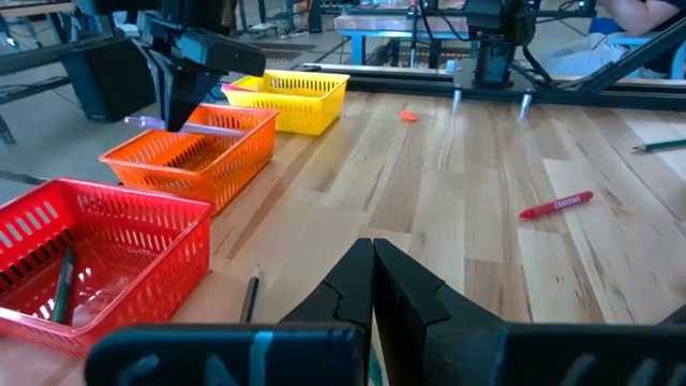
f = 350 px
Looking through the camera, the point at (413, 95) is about 59.4 centimetres away.
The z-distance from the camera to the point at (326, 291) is 7.0 centimetres.
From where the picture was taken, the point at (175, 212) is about 25.5 centimetres away.
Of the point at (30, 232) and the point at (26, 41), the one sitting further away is the point at (26, 41).
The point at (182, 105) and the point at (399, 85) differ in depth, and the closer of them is the point at (182, 105).
